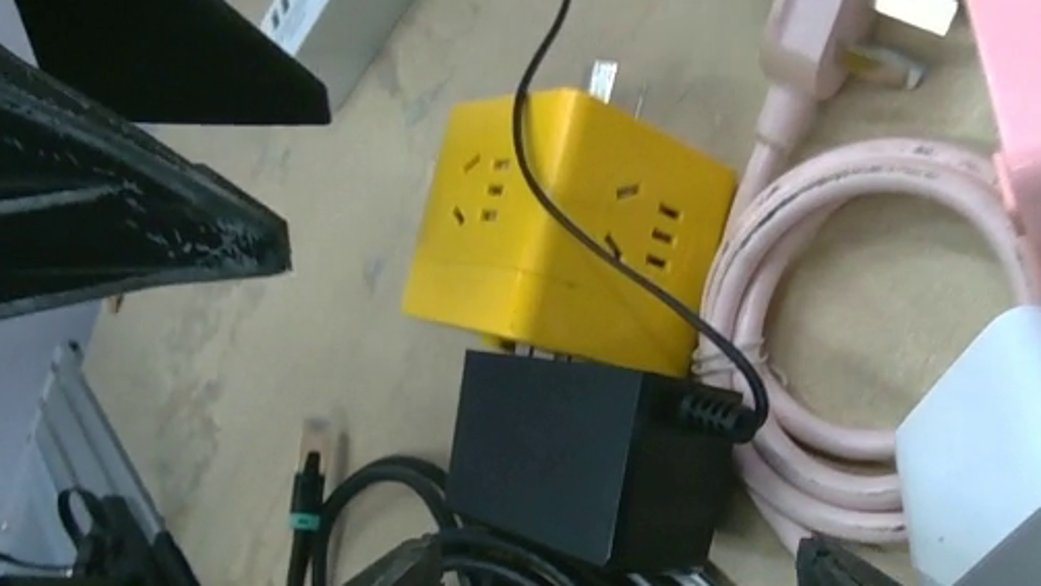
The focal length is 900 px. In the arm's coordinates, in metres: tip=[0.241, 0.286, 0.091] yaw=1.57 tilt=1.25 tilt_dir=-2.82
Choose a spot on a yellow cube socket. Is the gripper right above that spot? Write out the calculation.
Yellow cube socket: at (570, 307)
Spot straight below the gripper: (857, 582)
Error right in the picture ≈ -0.037 m
Error up in the picture ≈ 0.060 m
Picture right, in the arm's axes = (cos(yaw), sin(yaw)) = (cos(1.57), sin(1.57)) = (0.001, 1.000)
Picture up, in the arm's axes = (-sin(yaw), cos(yaw)) = (-1.000, 0.001)
Move = error right × picture right + error up × picture up = -0.037 × (0.001, 1.000) + 0.060 × (-1.000, 0.001) = (-0.060, -0.037) m
New position = tip + move = (0.241, 0.286) + (-0.060, -0.037) = (0.181, 0.249) m
Length of the move = √((-0.060)² + (-0.037)²) = 0.070 m
Lined up (within 0.02 m)? 0.070 ≥ 0.02, so no
